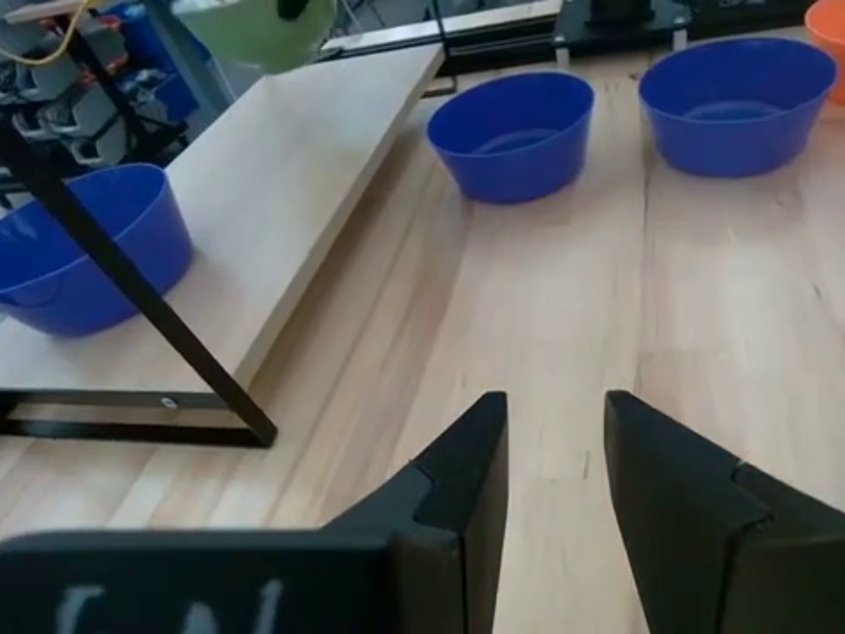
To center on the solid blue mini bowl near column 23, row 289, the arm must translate left.
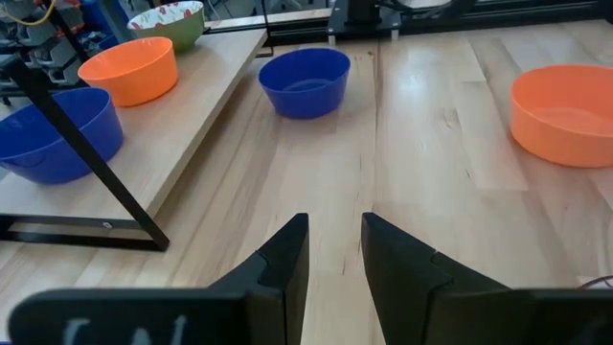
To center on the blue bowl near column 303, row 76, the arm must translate left.
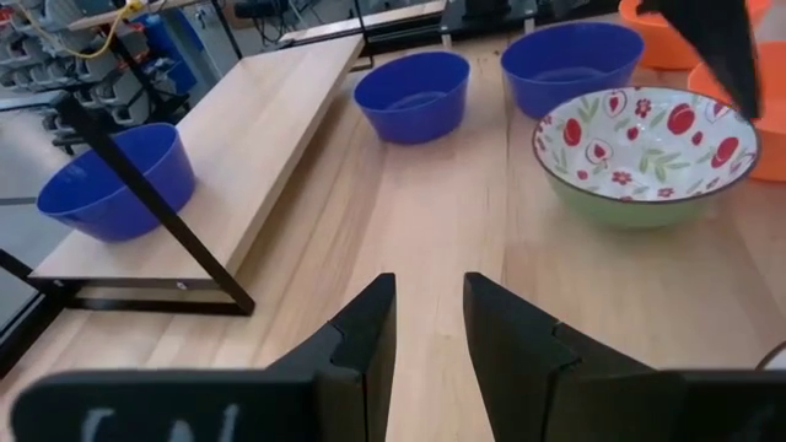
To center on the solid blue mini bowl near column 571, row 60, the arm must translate right.
